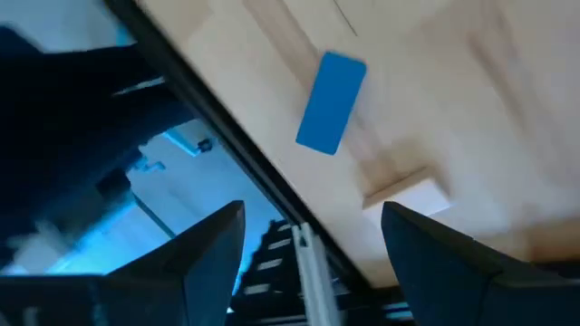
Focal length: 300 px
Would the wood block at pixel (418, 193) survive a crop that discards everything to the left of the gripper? Yes
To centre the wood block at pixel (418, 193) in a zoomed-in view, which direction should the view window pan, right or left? Right
